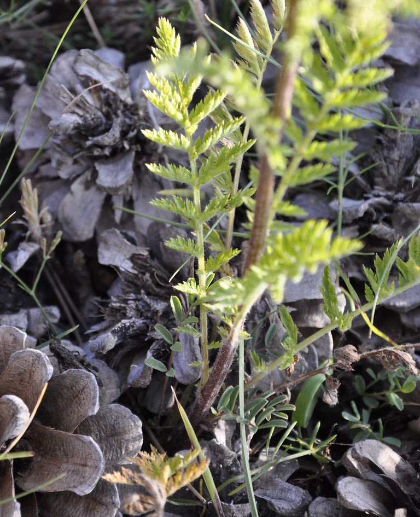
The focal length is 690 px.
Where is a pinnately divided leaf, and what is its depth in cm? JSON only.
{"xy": [380, 276], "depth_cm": 25.0}
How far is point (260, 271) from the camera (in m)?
0.194
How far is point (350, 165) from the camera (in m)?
0.340
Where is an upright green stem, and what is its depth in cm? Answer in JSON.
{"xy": [241, 158], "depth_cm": 26.5}
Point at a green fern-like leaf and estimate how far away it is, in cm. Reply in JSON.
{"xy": [333, 302], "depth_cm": 24.9}
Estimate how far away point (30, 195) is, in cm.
32.2
